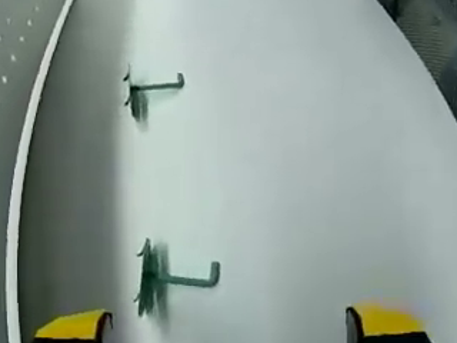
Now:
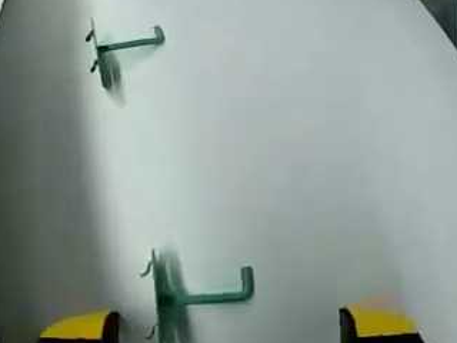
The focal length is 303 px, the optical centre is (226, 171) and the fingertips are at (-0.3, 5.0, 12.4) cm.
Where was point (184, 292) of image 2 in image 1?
[167, 273]
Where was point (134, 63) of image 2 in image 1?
[159, 101]
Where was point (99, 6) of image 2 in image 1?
[139, 49]
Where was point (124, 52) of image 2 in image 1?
[152, 92]
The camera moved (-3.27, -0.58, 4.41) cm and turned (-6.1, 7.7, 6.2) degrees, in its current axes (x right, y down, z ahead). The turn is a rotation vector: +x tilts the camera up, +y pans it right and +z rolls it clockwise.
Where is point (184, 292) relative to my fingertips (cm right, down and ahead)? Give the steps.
Same point in image 1: (167, 273)
Lens distortion: small
Corrected for the turn = (167, 273) rotated by (6.1, -7.7, -6.2) degrees = (136, 249)
Parallax in x = 136 - 184 = -48 px
Pixels from centre = 136 - 226 = -90 px
Depth = (focal length * move right - pixels from centre * move ahead) / parallax = (303 * (-3.27) - (-90) * 4.41) / (-48) = (-990.81 - (-396.9)) / (-48) = -593.91 / (-48) = 12.4 cm
Right of the camera ≈ -1.8 cm
Down from the camera ≈ 5.3 cm
From the fingertips = (right, down, depth) - fingertips = (-1.8, 5.3, 12.4) - (-0.3, 5.0, 12.4) = (-1.5, 0.3, 0.0) cm
Between the fingers? yes
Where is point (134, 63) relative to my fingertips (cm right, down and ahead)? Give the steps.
Same point in image 1: (159, 101)
Lens distortion: too large to triangulate
Depth ≈ 16.0 cm
Right of the camera ≈ -5.3 cm
Down from the camera ≈ -6.2 cm
From the fingertips = (right, down, depth) - fingertips = (-5.3, -6.2, 16.0) - (-0.3, 5.0, 12.4) = (-5.0, -11.2, 3.6) cm
Between the fingers? no
